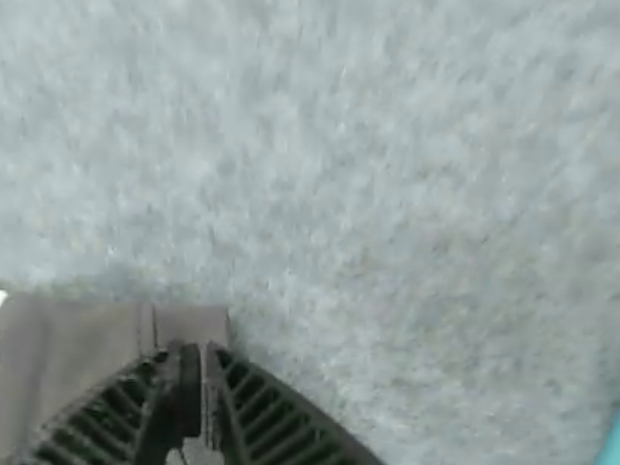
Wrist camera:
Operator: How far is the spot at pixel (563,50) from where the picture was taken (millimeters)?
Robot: Approx. 205 mm.
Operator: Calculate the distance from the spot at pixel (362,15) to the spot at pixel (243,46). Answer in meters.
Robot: Approx. 0.035 m.
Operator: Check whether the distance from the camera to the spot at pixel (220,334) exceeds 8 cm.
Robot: Yes.
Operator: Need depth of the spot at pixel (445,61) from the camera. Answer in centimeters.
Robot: Approx. 20.2 cm.
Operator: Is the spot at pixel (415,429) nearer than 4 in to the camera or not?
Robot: No.
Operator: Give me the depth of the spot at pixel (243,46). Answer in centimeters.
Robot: Approx. 19.7 cm.
